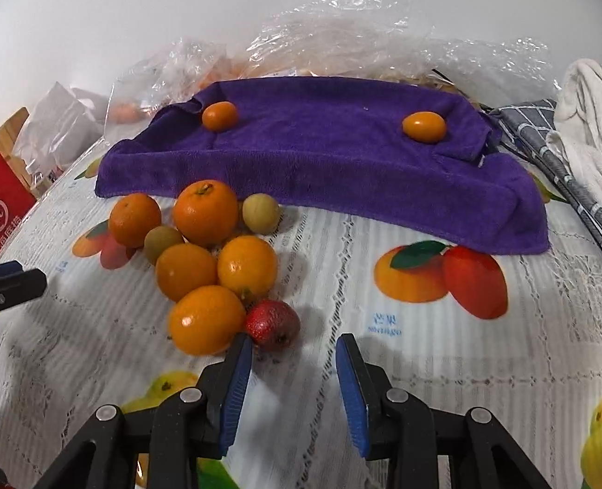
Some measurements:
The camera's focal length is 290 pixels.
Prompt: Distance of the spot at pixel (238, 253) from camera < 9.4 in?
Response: yes

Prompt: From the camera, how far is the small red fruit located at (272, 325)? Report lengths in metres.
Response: About 0.118 m.

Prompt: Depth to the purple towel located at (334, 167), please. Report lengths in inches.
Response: The depth is 6.7 in.

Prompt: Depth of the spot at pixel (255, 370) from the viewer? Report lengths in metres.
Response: Around 0.122 m.

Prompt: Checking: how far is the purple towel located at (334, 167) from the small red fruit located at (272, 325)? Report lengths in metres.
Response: The distance is about 0.103 m.

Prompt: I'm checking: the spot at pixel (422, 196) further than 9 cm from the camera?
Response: yes

